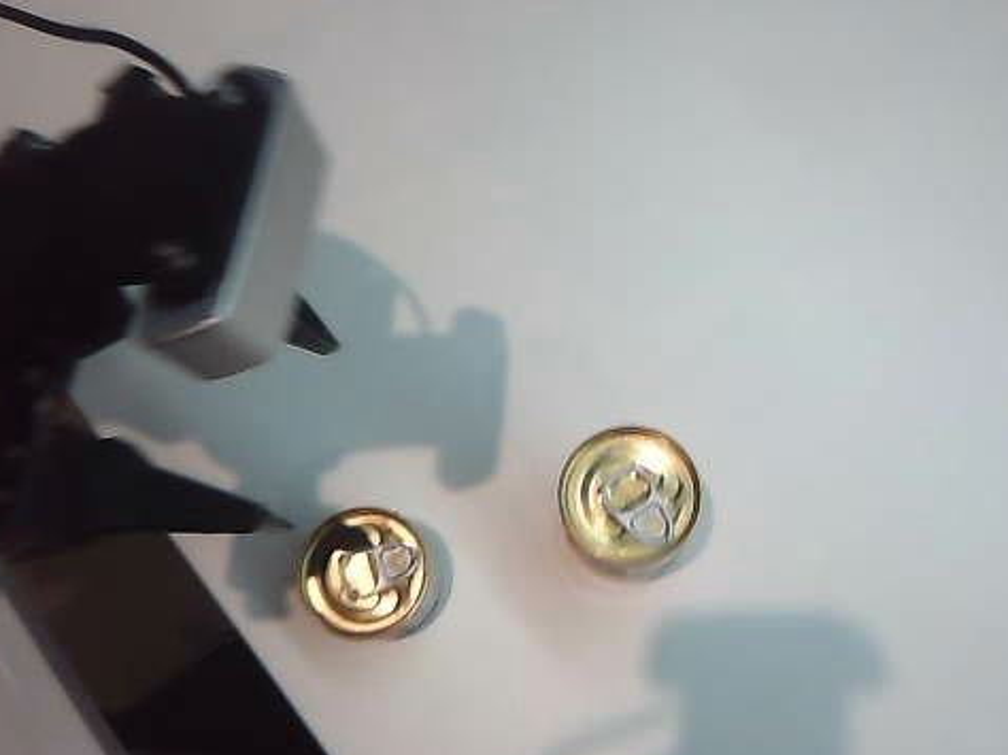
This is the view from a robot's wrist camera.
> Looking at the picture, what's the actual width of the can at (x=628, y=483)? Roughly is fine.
approx. 5 cm
